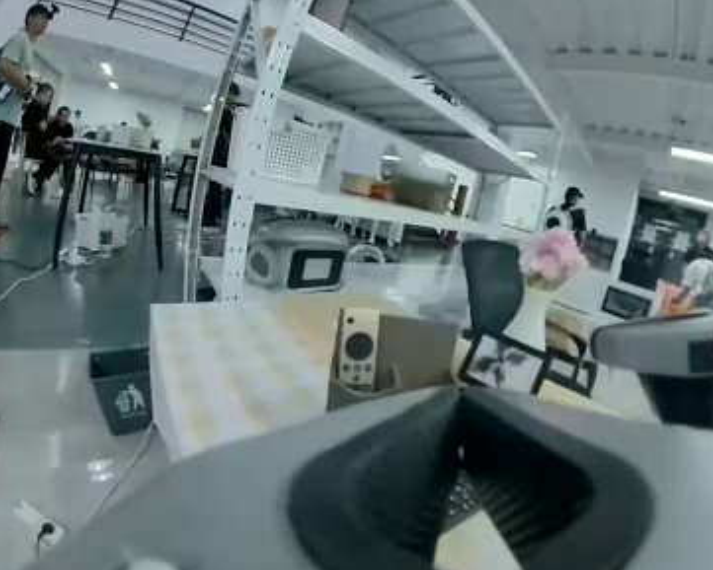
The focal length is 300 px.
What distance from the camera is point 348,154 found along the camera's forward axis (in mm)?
4600

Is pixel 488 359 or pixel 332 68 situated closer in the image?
pixel 488 359

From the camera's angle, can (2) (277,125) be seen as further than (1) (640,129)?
No

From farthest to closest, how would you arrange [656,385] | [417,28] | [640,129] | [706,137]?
1. [640,129]
2. [706,137]
3. [417,28]
4. [656,385]

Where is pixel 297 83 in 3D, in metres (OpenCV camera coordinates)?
(-0.291, -0.820, 1.113)

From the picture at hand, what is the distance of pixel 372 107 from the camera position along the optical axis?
3.992 ft

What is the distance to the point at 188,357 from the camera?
48.8cm

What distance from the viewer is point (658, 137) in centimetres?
238.5

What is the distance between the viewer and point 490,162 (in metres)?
1.60

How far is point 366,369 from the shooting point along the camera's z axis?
1.190 feet

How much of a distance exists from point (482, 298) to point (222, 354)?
35.08 inches

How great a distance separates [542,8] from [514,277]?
2.28 metres

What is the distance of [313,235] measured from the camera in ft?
3.46

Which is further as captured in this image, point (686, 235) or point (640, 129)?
point (686, 235)

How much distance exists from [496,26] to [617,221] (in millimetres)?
3856

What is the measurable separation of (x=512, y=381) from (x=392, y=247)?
3.90m

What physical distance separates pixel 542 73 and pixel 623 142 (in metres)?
2.12

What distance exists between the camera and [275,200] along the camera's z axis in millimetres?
731

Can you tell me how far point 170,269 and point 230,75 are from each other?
1439 millimetres

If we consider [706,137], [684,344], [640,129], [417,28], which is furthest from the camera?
[640,129]

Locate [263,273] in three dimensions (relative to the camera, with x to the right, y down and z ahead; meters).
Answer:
(-0.317, -0.037, 1.050)

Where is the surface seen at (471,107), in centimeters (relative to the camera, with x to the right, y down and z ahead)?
(77.7, -130.3, 181.5)

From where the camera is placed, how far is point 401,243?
4536mm
